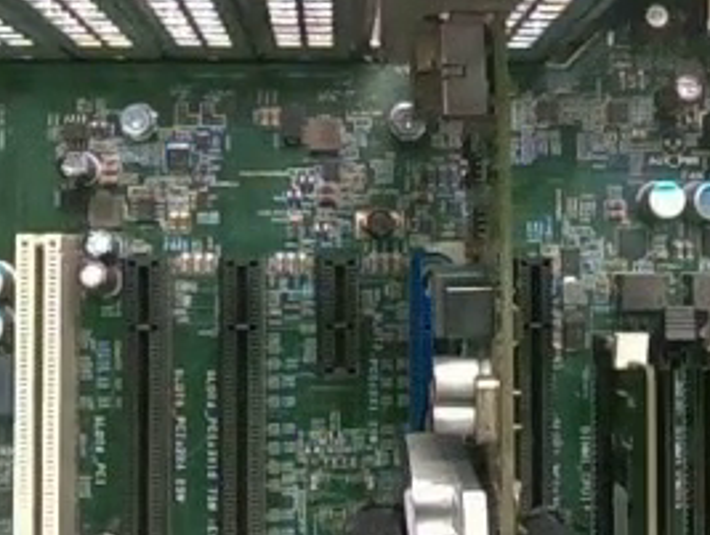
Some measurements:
Estimate the distance between the camera and the green motherboard at x=299, y=145. -> Around 9.0 in.
I want to know how far the green motherboard at x=299, y=145 is from the point at x=27, y=192. -> Around 2.3 in.
please estimate depth for the point at x=27, y=192 -> Around 9.0 in.
What's the depth to the point at x=567, y=121? -> Around 9.1 in.
What's the depth of the point at x=123, y=126 in this frame? -> Around 9.0 in.
How far is the point at x=105, y=211 to the point at x=567, y=121? -> Around 4.1 in.
Quick one: depth of the point at x=535, y=328? -> Around 8.8 in.
Can you tell how far the point at x=46, y=142 is from the camera? -> Around 9.0 in.
